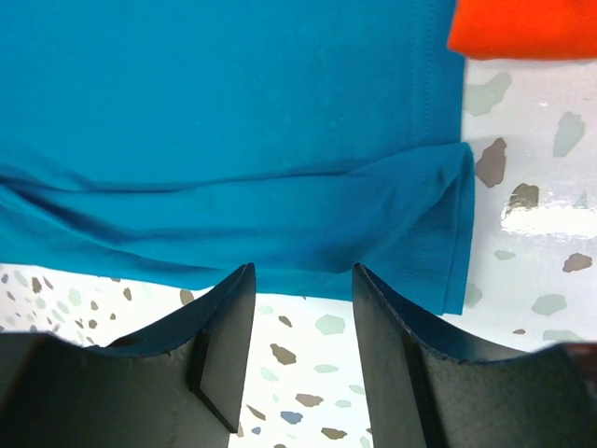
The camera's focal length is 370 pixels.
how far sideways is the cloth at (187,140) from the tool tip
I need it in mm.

Looks like 66 mm to the left.

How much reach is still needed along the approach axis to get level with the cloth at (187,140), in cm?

9.1 cm from the fingertips.

